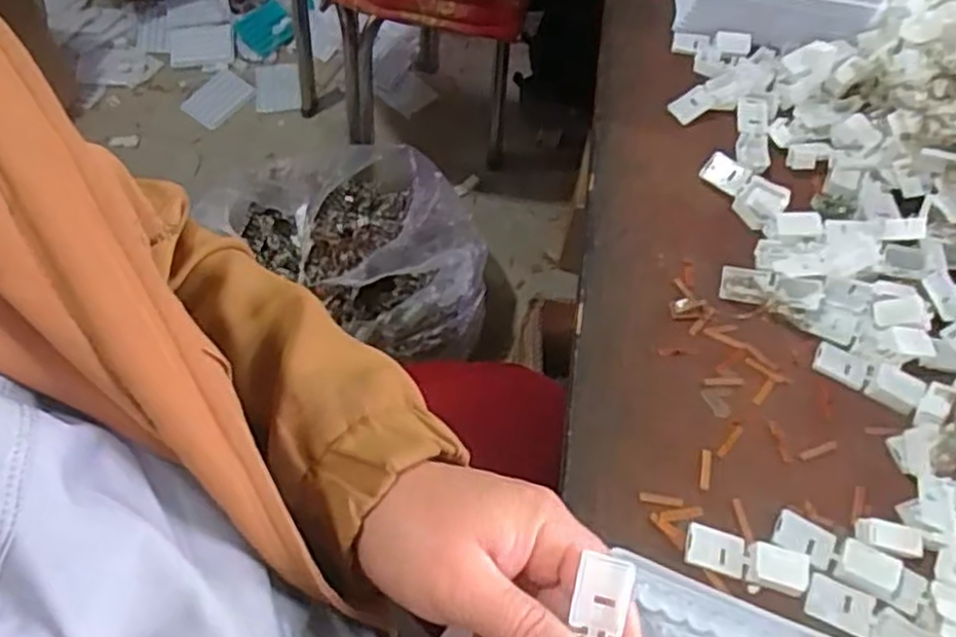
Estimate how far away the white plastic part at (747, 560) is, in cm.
36.7
